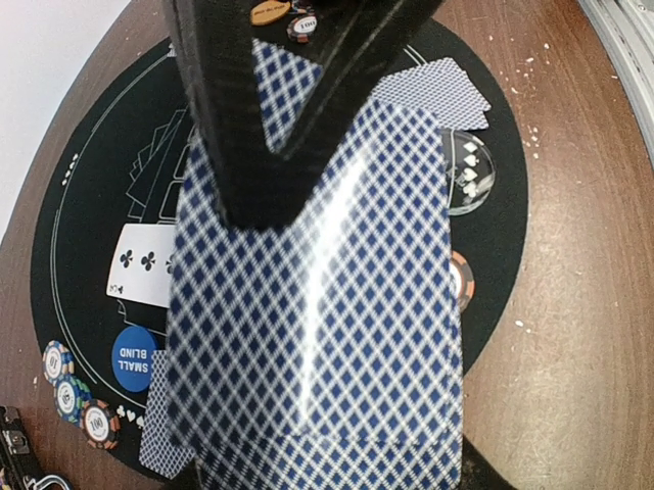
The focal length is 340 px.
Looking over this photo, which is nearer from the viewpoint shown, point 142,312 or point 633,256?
point 633,256

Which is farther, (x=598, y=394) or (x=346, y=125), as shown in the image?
(x=598, y=394)

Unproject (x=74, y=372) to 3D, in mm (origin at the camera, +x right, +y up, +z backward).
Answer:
(-223, -99, -222)

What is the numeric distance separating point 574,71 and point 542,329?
0.723 feet

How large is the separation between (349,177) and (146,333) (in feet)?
0.692

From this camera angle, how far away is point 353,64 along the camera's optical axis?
0.204ft

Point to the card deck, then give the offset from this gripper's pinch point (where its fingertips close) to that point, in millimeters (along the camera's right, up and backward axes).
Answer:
[317,337], offset (-5, 38, 31)

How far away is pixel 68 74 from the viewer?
1.256 feet

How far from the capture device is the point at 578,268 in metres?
0.174

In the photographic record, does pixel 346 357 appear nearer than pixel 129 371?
Yes

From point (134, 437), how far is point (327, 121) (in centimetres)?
25.0

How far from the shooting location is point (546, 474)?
14.3 cm

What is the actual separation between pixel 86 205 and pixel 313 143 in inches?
12.60

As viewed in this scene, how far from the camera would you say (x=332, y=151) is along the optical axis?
0.228 ft

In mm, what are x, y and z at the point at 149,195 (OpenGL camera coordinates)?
(-156, 50, -256)

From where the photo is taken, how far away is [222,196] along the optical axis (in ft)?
0.206

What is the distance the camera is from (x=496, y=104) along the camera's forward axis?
21.6cm

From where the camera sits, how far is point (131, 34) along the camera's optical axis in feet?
1.268
